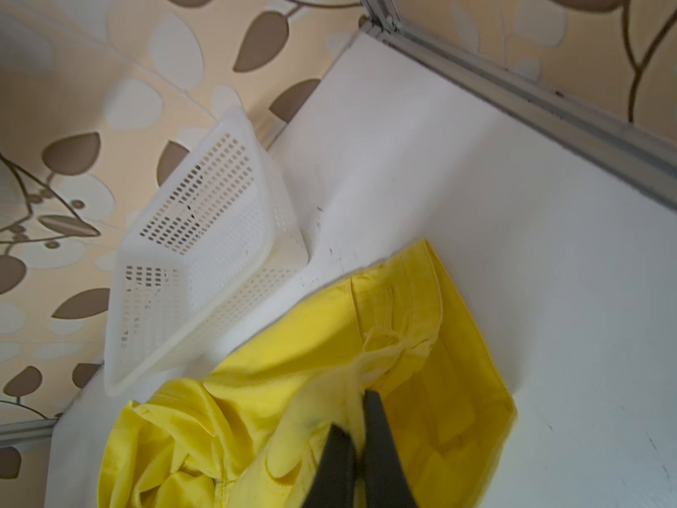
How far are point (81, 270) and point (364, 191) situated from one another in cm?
57.2

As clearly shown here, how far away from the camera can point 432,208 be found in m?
0.300

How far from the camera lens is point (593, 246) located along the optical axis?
0.697 feet

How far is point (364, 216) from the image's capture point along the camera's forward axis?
1.150ft

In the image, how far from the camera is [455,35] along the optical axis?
15.26 inches

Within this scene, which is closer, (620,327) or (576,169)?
(620,327)

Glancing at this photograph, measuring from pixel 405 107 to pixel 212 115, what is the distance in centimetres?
32.9

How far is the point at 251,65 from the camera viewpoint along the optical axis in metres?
0.468

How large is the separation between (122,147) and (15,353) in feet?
1.628

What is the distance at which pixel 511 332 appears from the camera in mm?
230

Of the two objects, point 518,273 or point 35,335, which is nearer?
point 518,273

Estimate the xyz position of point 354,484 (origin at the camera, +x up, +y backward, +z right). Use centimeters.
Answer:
(-5.1, -6.8, 0.4)

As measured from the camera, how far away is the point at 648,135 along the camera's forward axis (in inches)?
9.56

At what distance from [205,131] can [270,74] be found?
0.472 ft

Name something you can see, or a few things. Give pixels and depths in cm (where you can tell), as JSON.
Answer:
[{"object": "trousers", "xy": [425, 352]}, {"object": "white perforated basket", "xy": [197, 246], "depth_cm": 57.2}]

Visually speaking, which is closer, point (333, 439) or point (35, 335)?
point (333, 439)

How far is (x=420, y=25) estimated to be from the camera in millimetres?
440

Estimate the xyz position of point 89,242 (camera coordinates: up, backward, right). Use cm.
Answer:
(2.0, -54.2, -45.1)
